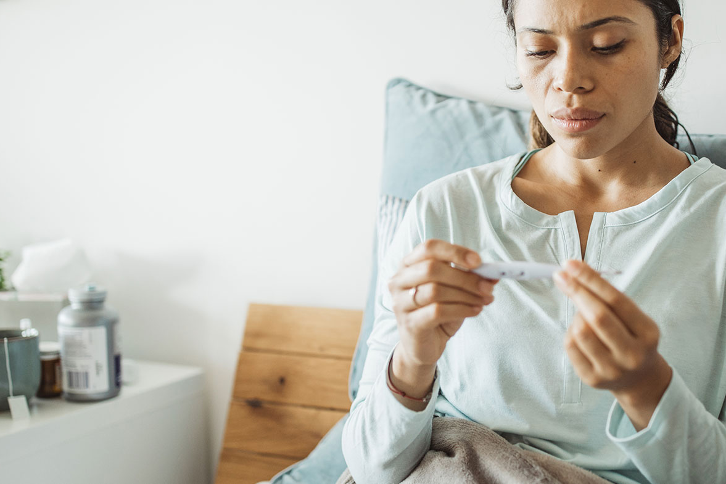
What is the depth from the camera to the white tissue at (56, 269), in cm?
162.4
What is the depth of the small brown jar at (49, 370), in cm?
135.4
